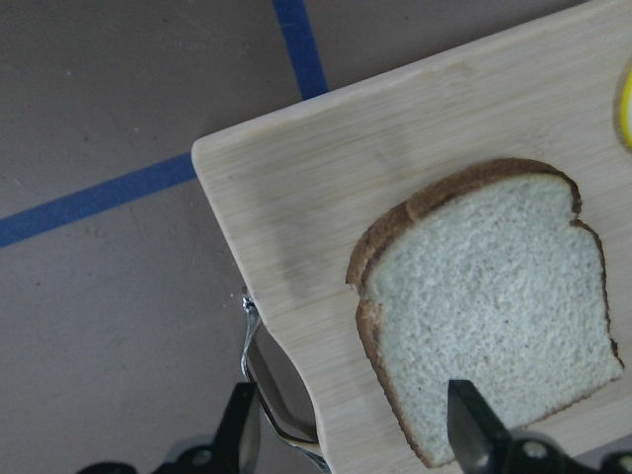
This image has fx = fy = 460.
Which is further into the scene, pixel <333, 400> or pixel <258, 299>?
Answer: pixel <333, 400>
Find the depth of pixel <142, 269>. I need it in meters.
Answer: 0.181 m
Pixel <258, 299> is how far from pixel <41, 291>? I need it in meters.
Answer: 0.084 m
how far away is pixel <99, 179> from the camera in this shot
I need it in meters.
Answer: 0.164 m
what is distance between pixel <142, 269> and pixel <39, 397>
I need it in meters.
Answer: 0.078 m
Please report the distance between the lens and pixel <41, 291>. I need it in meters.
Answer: 0.178 m
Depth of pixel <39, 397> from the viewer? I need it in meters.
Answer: 0.197 m
